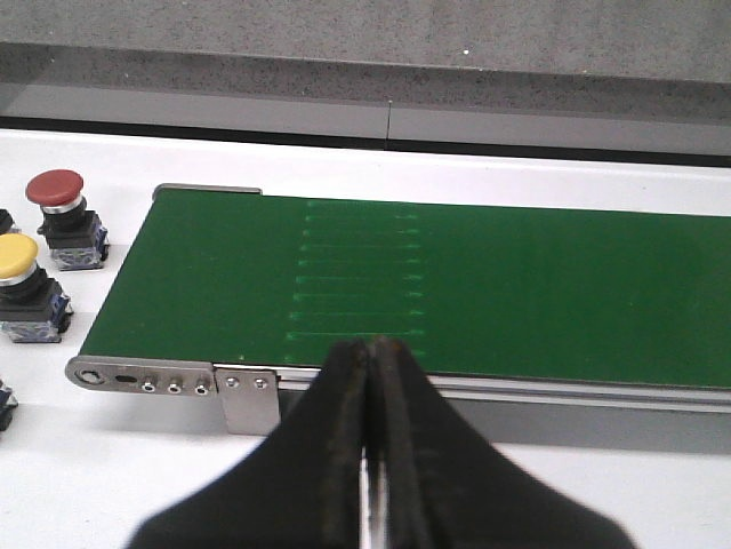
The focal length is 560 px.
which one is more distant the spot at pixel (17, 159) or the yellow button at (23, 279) the spot at pixel (17, 159)
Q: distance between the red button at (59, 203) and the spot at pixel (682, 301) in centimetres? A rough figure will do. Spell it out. forty-two centimetres
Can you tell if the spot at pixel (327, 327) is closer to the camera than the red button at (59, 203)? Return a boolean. true
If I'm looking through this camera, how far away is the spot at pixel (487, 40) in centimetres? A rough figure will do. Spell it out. fifty-five centimetres
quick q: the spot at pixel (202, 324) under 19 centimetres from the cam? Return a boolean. false
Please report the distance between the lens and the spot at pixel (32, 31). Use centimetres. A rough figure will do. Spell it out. fifty centimetres
